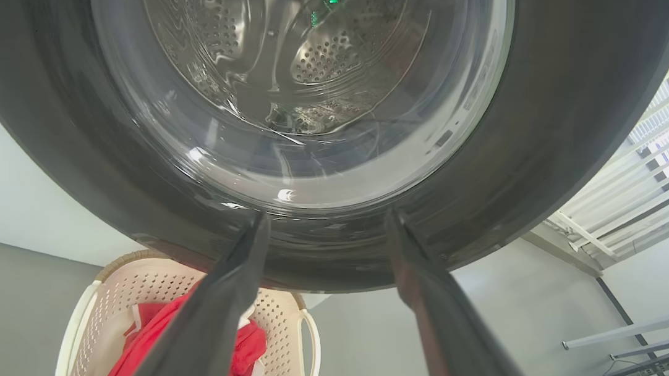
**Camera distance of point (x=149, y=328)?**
370 millimetres

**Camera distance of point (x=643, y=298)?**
2114 millimetres

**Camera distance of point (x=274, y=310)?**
527 millimetres

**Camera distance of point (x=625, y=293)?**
2197 millimetres

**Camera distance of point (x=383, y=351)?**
734 millimetres

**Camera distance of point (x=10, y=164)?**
305 millimetres

